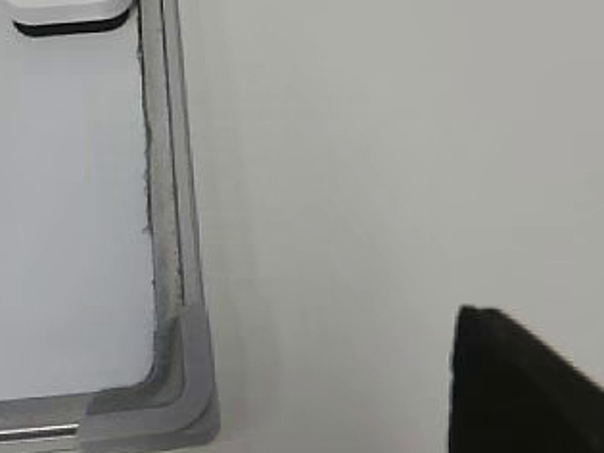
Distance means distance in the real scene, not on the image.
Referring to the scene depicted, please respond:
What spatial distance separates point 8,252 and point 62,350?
50 mm

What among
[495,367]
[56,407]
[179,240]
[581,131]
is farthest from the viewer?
[581,131]

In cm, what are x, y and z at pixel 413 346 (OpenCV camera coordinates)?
(4.2, 4.5, 36.5)

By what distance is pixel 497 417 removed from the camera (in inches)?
4.20

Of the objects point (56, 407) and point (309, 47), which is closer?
point (56, 407)

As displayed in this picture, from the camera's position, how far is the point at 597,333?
37.2 cm

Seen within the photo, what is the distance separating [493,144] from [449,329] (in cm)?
9.3

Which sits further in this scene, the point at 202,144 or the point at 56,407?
the point at 202,144

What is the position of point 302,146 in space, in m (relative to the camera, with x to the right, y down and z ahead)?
(0.000, -0.035, 0.412)

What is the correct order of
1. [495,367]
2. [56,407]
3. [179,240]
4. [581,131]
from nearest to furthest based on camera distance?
[495,367]
[56,407]
[179,240]
[581,131]

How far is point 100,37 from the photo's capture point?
17.01 inches

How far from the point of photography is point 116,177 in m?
0.391

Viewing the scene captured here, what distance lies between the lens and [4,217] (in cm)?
37.7

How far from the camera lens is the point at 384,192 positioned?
402 mm

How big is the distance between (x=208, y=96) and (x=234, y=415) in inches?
5.96

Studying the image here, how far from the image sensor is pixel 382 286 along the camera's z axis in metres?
0.378

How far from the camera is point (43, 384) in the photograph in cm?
34.0

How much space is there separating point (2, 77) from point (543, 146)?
0.242 metres

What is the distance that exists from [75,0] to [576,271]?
0.244m

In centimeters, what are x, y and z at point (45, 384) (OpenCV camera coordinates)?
(-9.4, 5.8, 34.0)

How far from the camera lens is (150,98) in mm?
412

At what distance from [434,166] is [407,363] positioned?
0.093 meters

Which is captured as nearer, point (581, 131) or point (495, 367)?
point (495, 367)
